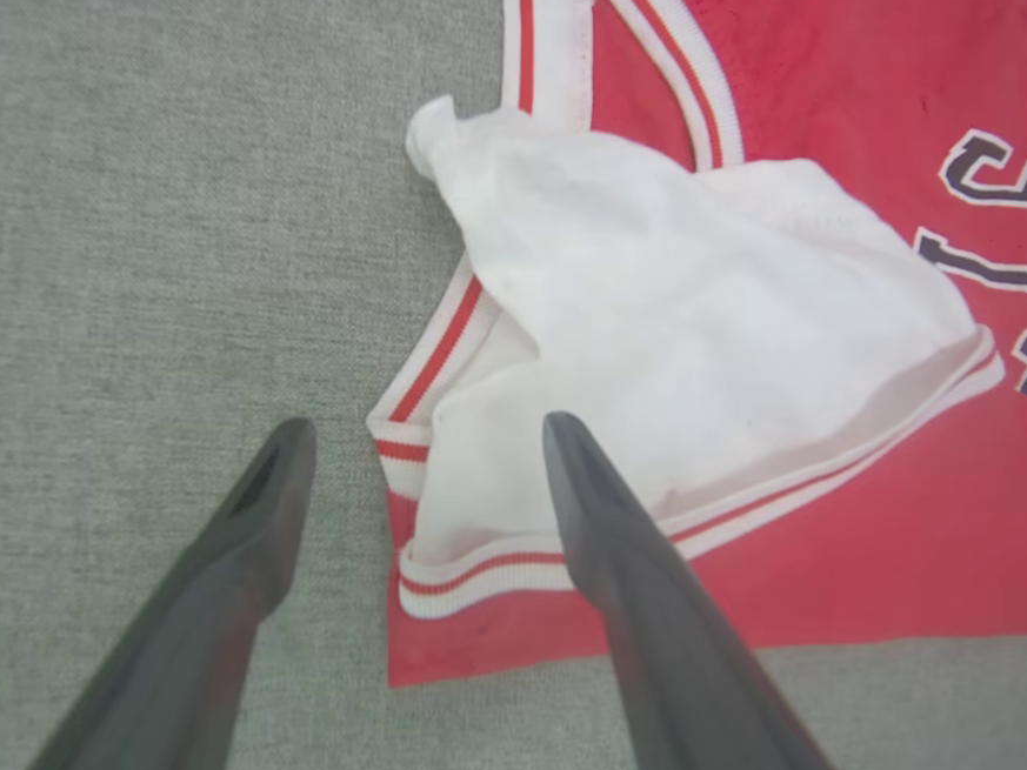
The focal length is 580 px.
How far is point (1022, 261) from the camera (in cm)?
17.6
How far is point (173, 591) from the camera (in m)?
0.070
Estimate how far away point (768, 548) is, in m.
0.155
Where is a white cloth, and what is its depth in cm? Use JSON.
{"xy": [728, 319], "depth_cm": 13.5}
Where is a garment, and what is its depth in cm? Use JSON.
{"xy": [995, 107], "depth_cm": 18.5}
